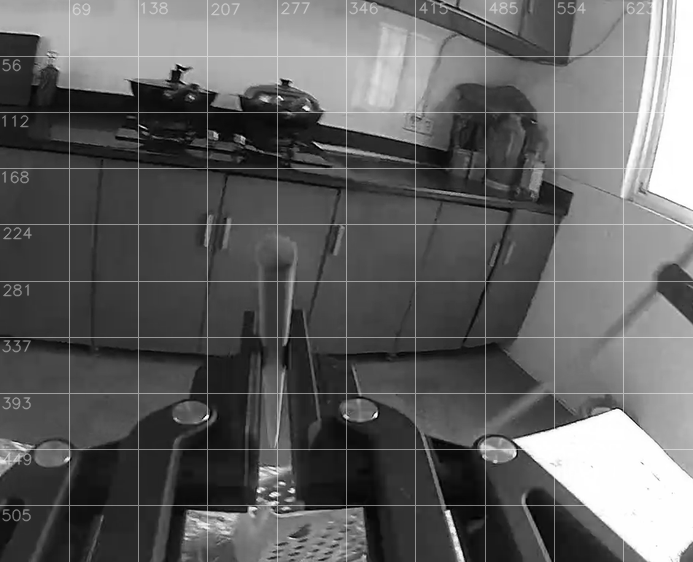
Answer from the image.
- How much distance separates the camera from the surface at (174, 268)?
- ~1.36 metres
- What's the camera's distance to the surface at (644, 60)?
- ~1.46 metres
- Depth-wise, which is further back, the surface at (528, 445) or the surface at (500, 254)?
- the surface at (500, 254)
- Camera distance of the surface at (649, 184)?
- ~1.65 metres
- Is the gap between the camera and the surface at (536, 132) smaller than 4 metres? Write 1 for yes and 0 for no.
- 1
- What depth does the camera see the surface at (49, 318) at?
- ~1.26 metres
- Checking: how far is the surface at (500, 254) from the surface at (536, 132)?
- ~0.64 metres
